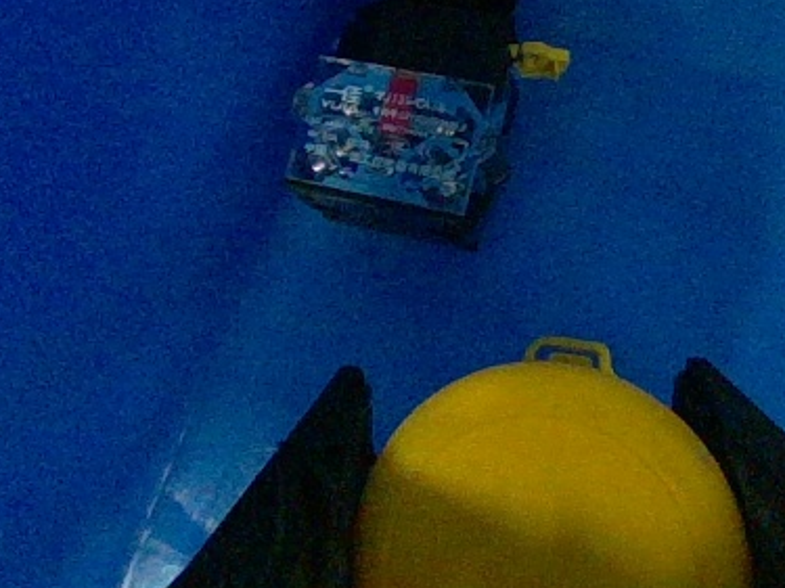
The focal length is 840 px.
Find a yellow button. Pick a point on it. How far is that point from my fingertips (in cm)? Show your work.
Where the fingertips would meet: at (510, 377), depth ≈ 10.2 cm
Yellow button: at (555, 530), depth ≈ 7.5 cm
Forward = object depth - fingertip depth = 7.5 - 10.2 = -2.7 cm
Right of the fingertips ≈ 0.2 cm
Down from the fingertips ≈ 0.8 cm
Straight-line distance = √(forward² + right² + down²) = √((-2.7)² + 0.2² + 0.8²) = 2.8 cm
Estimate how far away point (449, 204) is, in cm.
14.5
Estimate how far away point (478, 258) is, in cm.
17.2
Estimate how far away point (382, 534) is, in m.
0.077
